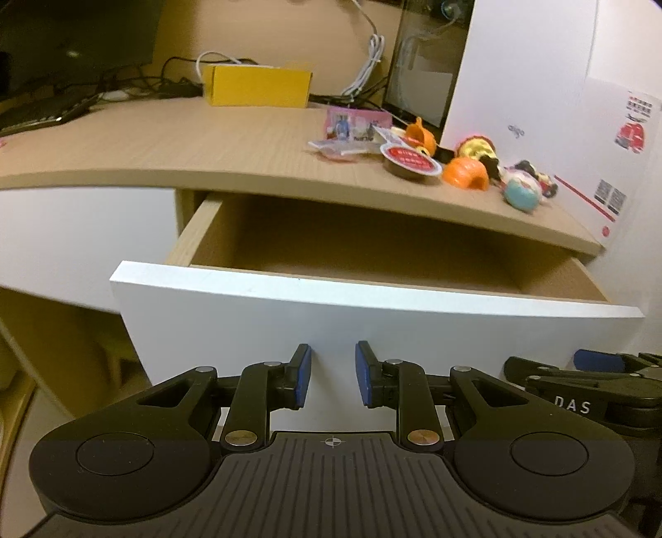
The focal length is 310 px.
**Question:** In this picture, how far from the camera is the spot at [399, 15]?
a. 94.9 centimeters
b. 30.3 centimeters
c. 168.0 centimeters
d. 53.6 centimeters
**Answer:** d

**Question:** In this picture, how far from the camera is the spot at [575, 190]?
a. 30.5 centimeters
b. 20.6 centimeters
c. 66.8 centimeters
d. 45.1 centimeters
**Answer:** a

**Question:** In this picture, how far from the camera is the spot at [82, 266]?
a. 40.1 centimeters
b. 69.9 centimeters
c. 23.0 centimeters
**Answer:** c

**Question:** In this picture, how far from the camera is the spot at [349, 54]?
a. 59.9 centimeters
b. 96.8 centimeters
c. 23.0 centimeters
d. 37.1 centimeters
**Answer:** a

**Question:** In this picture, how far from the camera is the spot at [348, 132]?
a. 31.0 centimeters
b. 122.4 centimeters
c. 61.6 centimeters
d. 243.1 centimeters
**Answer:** a

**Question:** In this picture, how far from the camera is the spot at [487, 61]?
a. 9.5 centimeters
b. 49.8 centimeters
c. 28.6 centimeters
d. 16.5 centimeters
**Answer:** c

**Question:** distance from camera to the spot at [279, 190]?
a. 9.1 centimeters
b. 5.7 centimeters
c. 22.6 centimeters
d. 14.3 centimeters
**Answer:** c

